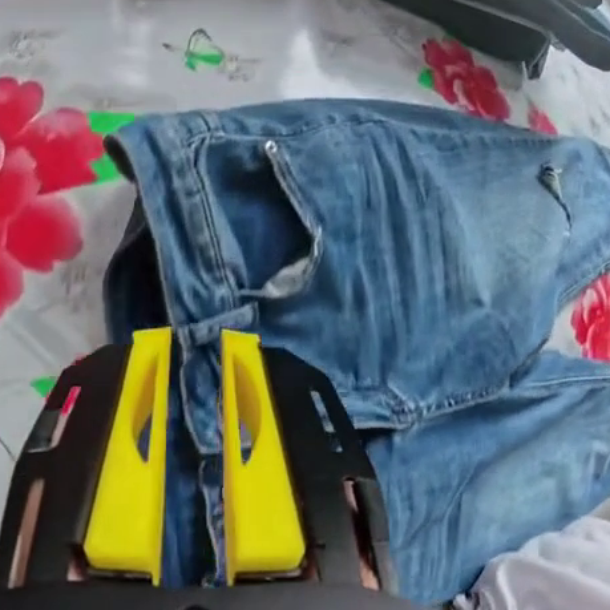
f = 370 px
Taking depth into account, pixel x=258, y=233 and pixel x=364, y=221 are 3.5 inches apart.
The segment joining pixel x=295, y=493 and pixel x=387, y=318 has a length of 9.0 inches.
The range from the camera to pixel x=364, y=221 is 11.3 inches.
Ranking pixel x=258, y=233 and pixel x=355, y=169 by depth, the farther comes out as pixel x=355, y=169.
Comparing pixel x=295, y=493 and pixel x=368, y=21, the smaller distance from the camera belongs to pixel x=295, y=493.
